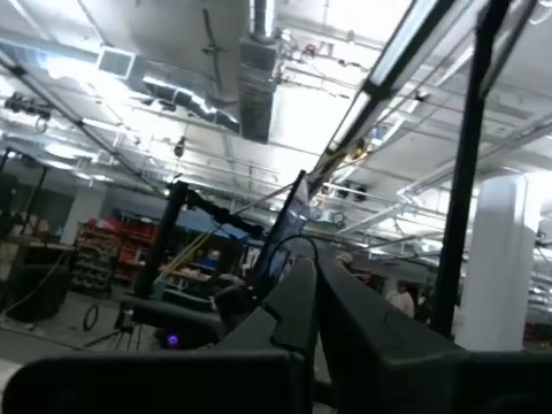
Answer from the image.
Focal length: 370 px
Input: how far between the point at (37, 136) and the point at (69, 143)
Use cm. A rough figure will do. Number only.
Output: 37
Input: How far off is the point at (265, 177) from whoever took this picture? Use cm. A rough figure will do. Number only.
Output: 517
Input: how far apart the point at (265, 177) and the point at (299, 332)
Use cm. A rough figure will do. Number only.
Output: 512
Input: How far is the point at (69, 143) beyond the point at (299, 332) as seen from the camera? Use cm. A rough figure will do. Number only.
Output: 479
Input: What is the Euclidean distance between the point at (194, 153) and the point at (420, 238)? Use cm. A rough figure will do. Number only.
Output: 318
